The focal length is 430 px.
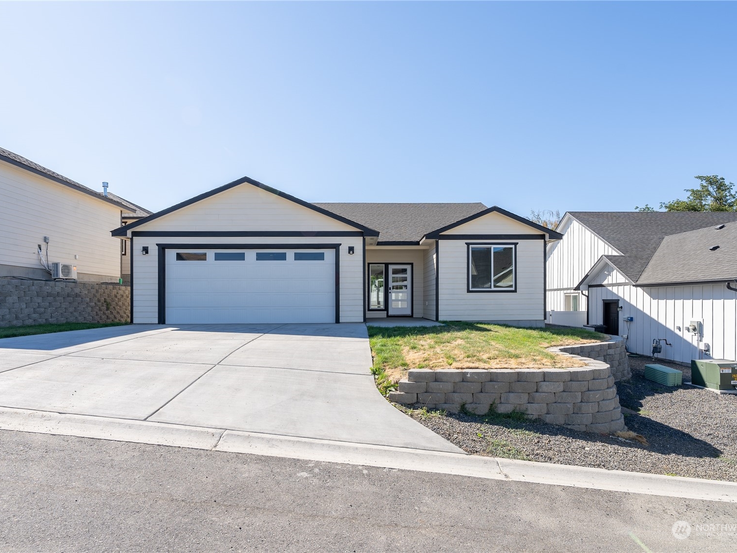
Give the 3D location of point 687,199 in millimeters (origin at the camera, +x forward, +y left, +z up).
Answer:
(34636, -24906, 6048)

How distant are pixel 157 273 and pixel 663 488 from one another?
486 inches

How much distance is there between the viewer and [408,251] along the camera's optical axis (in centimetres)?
1608

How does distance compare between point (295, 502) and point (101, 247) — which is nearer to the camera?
point (295, 502)

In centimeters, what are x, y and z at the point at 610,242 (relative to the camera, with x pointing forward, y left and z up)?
(1818, -995, 142)

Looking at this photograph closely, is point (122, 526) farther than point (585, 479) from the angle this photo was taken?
No

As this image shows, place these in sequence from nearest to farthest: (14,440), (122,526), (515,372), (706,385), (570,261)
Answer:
1. (122,526)
2. (14,440)
3. (515,372)
4. (706,385)
5. (570,261)

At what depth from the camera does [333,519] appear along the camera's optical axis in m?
3.21

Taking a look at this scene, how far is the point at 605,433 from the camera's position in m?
6.32

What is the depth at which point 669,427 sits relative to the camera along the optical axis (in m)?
7.69

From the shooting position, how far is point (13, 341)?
8.40m

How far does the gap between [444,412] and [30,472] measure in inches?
177

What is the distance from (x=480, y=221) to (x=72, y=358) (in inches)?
445

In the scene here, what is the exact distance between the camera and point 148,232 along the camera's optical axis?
40.9 feet

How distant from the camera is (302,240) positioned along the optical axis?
1277cm

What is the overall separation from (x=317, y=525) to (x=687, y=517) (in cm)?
315

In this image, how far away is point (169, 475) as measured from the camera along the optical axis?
3.64 meters

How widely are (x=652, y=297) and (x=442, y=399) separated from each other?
12694 millimetres

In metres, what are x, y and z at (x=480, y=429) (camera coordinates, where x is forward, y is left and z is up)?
(5.45, -1.40, -1.91)

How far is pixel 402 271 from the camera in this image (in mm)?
16209

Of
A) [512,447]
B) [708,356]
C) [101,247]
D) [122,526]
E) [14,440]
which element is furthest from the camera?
[101,247]

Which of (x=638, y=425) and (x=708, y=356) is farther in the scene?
(x=708, y=356)

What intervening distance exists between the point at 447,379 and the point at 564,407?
1.78 metres
